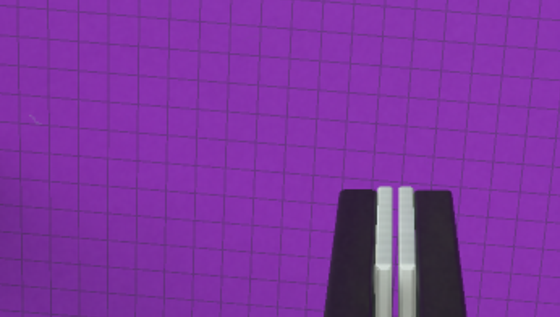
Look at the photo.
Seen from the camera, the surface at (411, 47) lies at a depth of 42.0 cm.
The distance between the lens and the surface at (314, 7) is 42.1 cm.
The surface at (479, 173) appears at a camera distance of 43.3 cm.
